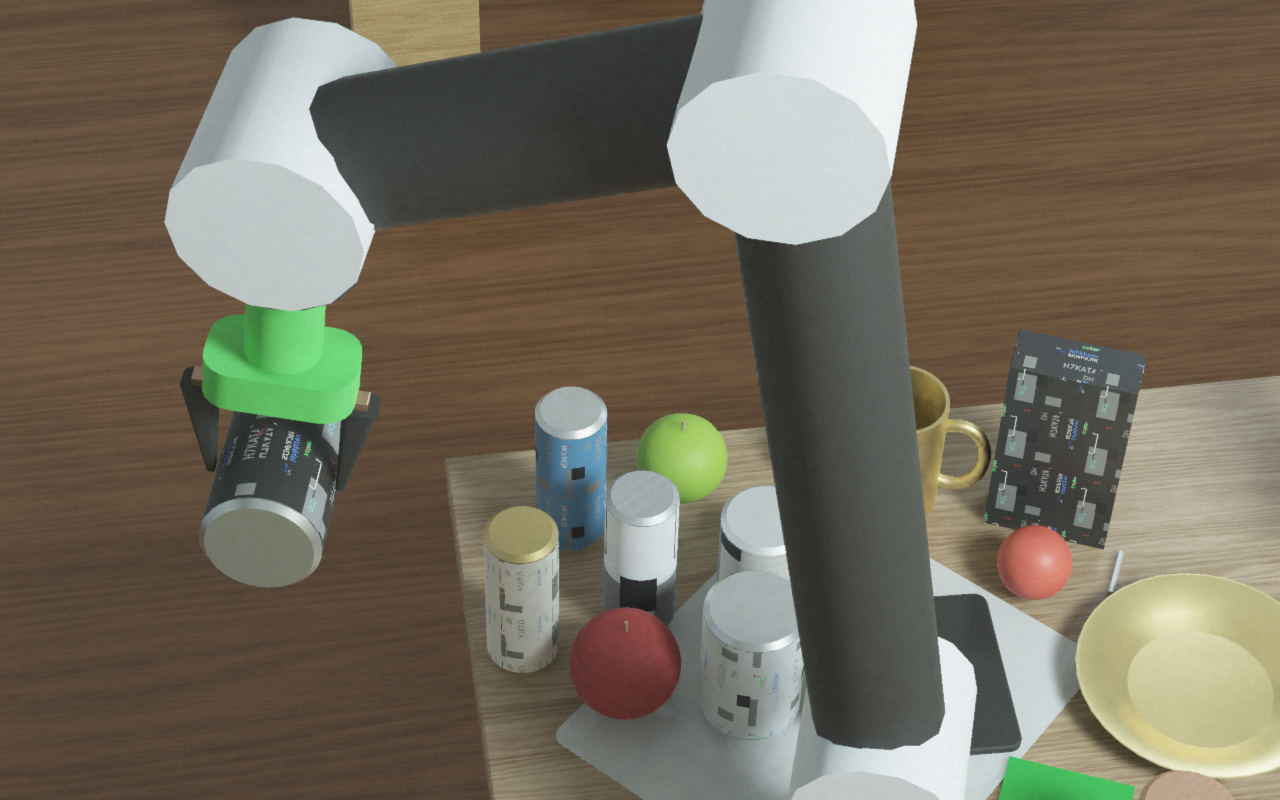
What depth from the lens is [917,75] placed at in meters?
3.416

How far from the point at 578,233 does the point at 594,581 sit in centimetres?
120.7

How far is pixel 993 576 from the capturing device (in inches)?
80.97

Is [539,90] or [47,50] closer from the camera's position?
[539,90]

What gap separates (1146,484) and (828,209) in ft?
2.853

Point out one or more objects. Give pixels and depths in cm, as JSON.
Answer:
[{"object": "ball", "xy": [1034, 562], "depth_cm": 200.1}]

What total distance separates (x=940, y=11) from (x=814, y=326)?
216.7 centimetres

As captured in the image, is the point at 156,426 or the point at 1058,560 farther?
the point at 156,426

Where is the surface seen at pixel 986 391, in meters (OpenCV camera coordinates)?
(0.389, -0.010, 3.040)

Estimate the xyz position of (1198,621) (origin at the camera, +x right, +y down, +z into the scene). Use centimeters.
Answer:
(41.7, 16.6, 202.1)

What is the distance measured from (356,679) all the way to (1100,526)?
0.956 meters

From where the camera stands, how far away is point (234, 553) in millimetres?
1609

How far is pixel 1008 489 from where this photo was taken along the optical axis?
205.8cm

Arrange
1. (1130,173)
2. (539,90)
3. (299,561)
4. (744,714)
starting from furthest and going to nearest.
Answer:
(1130,173) > (744,714) > (299,561) > (539,90)

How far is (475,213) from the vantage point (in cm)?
143.0

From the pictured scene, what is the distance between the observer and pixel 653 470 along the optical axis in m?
2.064

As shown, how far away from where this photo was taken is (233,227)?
4.721 feet

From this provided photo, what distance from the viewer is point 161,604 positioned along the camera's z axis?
2.807 m
